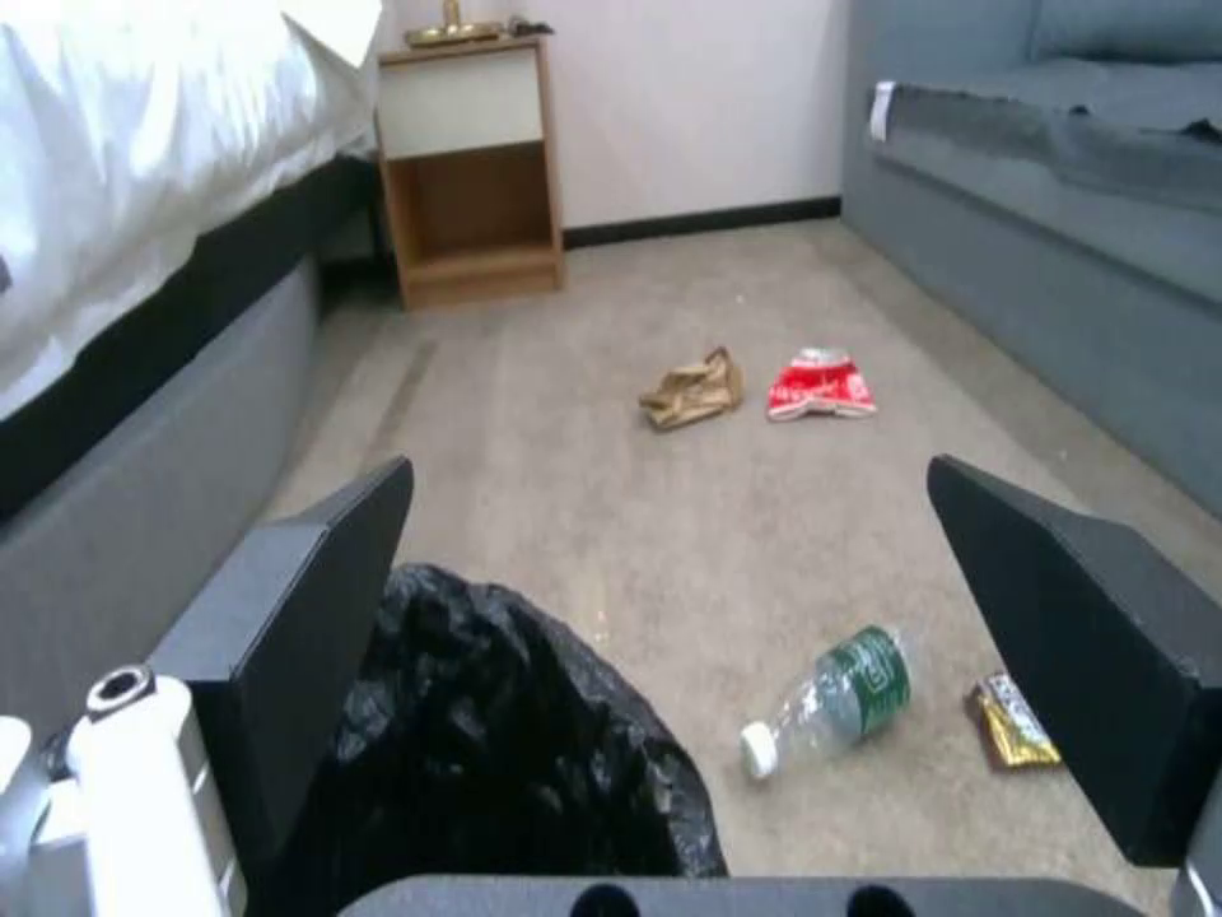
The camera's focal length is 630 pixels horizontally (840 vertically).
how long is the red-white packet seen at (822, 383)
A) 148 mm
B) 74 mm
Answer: A
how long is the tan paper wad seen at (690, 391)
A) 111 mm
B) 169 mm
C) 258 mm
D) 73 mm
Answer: B
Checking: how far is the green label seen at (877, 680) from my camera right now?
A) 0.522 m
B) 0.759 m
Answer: A
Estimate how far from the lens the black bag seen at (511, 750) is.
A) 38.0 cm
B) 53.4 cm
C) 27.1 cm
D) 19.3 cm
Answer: C
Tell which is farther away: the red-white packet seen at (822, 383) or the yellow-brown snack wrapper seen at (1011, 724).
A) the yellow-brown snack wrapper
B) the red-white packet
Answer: B
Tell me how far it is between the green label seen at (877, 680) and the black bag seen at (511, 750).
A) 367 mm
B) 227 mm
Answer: A
